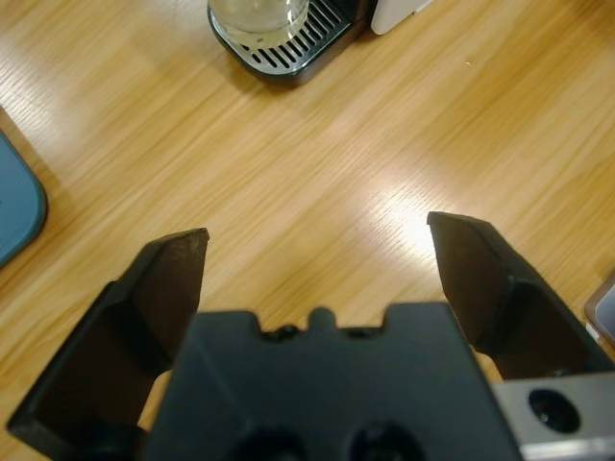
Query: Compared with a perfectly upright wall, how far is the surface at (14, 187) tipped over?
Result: 82°
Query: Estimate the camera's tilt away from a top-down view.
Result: 5°
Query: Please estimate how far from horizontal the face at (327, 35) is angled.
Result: 2°
